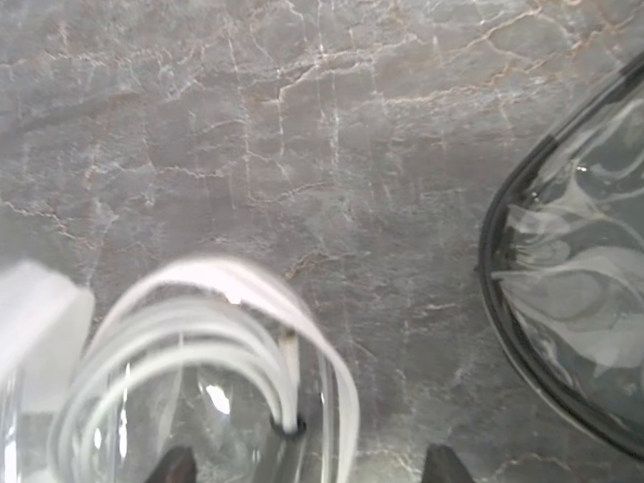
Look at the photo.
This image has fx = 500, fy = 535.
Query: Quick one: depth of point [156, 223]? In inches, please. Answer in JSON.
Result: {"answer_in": 7.7}
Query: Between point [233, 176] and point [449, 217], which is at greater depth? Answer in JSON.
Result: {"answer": "point [233, 176]"}
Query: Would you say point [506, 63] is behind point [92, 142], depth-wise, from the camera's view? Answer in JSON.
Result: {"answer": false}
